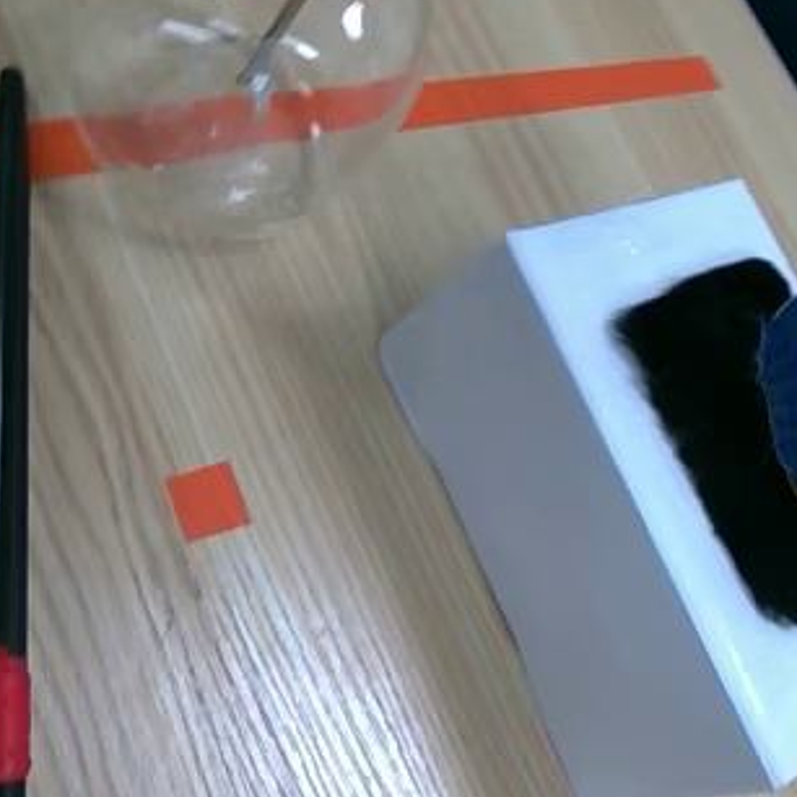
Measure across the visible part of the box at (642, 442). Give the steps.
Physical size ~ 15.3 cm
Opposite edges: (546, 226), (793, 781)
Size in the image = sqrt((793 - 546)**2 + (781 - 226)**2) = 607 px
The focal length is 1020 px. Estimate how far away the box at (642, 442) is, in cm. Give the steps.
Depth = focal length * physical size / size in the image = 1020 * 15.3 / 607 = 25.7 cm
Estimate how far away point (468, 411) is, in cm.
30.3
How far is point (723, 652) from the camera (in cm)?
25.0
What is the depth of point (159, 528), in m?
0.272
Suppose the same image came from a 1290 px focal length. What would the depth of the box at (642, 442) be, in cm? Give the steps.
Depth = focal length * physical size / size in the image = 1290 * 15.3 / 607 = 32.5 cm
